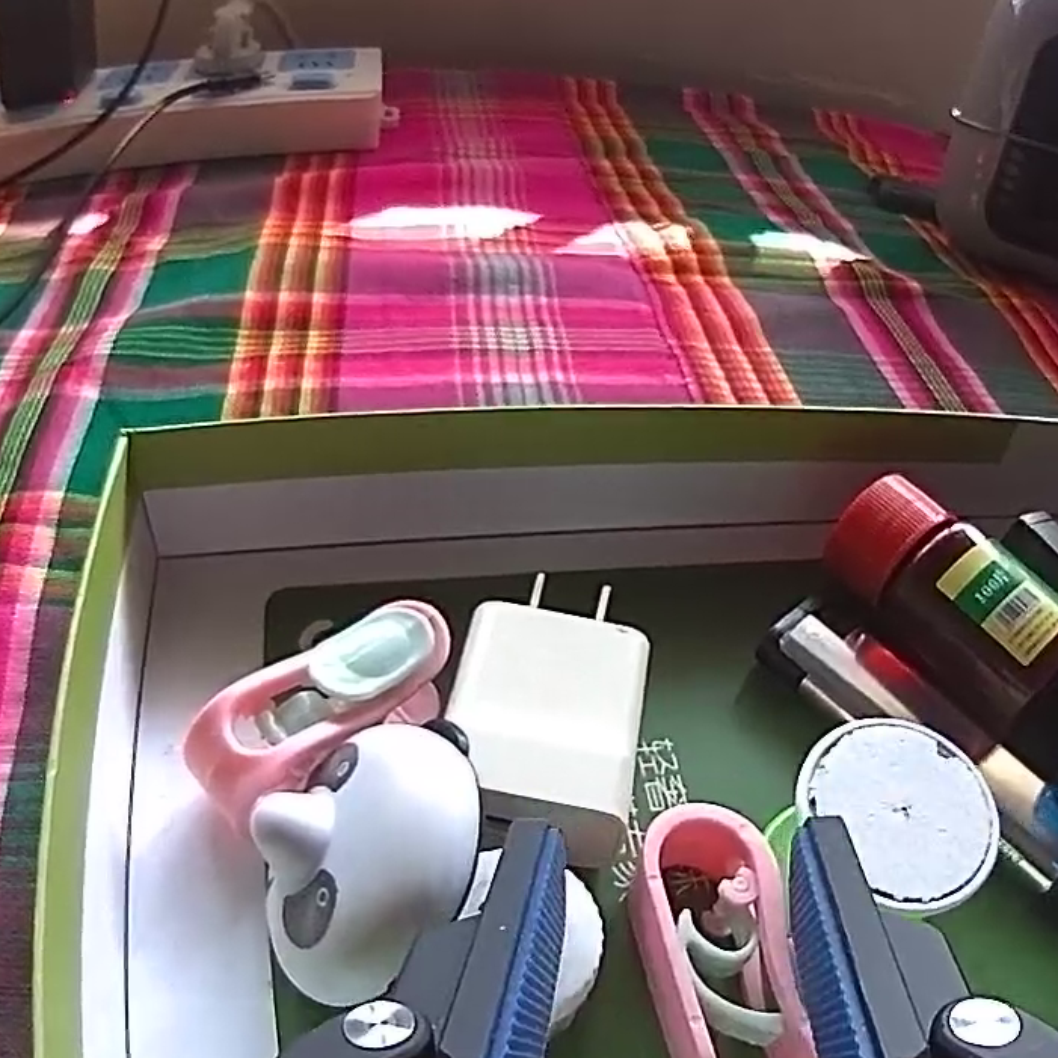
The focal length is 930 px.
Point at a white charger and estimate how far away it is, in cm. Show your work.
Location: (550, 687)
Opposite edges: (447, 704), (638, 731)
Size in pixels = √((638 - 447)² + (731 - 704)²) = 193 px
Real size ≈ 3.2 cm
Depth = focal length · real size / size in pixels = 930 · 3.2 / 193 = 15.4 cm
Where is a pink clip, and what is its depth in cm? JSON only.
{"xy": [701, 836], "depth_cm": 14.5}
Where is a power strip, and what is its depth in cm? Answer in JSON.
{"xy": [314, 101], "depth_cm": 30.7}
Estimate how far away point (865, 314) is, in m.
0.310
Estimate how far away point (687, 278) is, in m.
0.301
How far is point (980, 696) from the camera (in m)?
0.177
